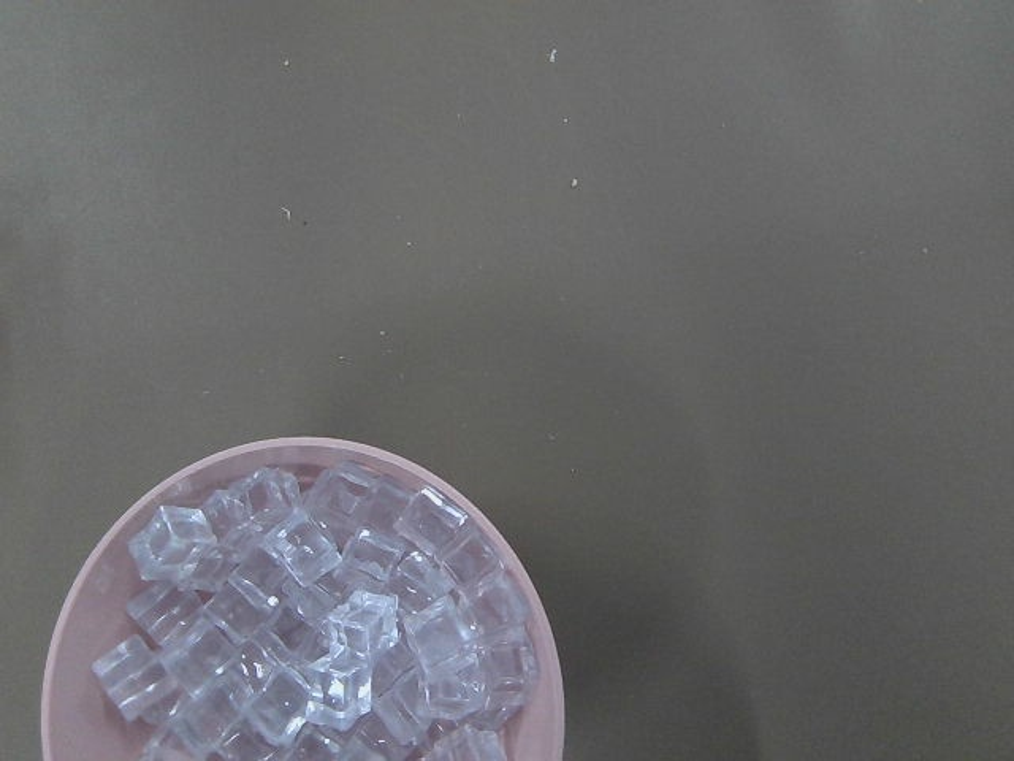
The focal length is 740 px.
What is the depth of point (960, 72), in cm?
37.2
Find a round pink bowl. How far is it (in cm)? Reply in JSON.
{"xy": [83, 725], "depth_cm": 29.0}
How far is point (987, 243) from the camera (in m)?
0.361
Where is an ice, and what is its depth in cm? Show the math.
Location: (167, 547)
Edge pixels: (141, 577), (200, 511)
Apparent span = sqrt((200 - 141)^2 + (577 - 511)^2) = 89 px
Actual span: about 3.4 cm
Distance = focal length * actual span / apparent span = 740 * 3.4 / 89 = 28.3 cm
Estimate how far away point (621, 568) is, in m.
0.359
